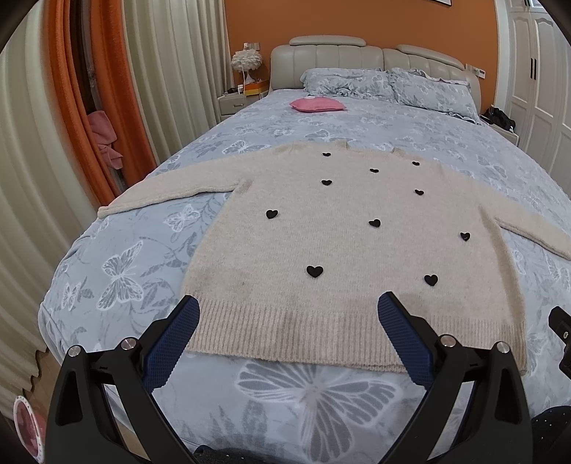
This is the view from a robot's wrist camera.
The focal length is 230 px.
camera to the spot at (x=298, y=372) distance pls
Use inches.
7
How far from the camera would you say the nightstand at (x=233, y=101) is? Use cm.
171
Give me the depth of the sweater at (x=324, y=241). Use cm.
30
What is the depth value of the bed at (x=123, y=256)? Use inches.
13
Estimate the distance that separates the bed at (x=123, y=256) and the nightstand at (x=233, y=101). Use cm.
183
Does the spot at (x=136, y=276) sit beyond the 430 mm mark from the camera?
No
